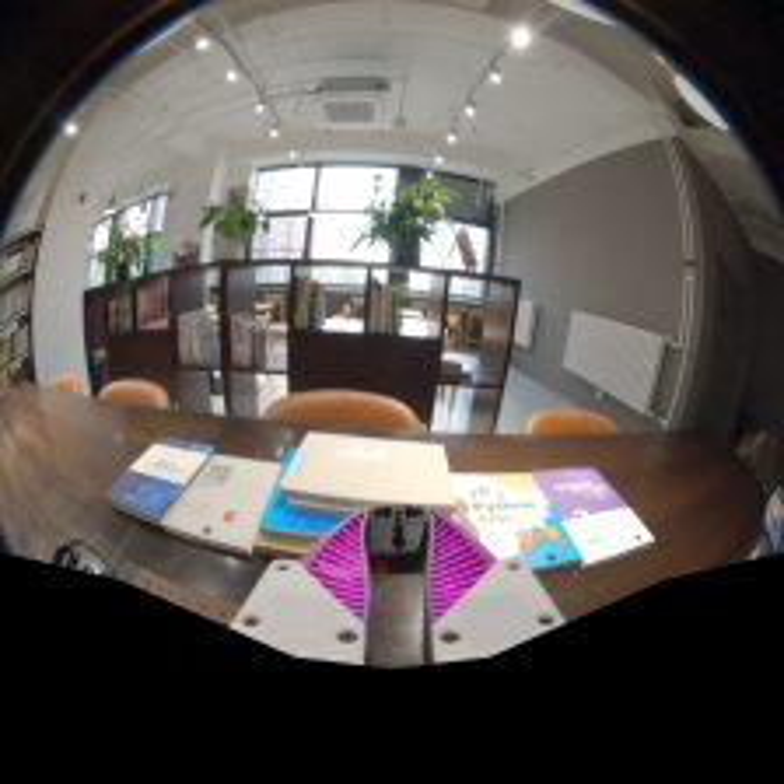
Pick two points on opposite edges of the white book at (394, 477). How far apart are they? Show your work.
Physical size ≈ 22.8 cm
Edges: (293, 468), (450, 482)
Size in the image = √((450 - 293)² + (482 - 468)²) = 158 px
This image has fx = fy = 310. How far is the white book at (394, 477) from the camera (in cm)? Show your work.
Depth = focal length × physical size / size in the image = 310 × 22.8 / 158 = 44.7 cm
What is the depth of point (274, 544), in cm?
35.3
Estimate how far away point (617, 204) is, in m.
2.106
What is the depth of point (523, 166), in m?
3.888
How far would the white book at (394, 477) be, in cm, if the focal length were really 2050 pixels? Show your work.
Depth = focal length × physical size / size in the image = 2050 × 22.8 / 158 = 295.8 cm
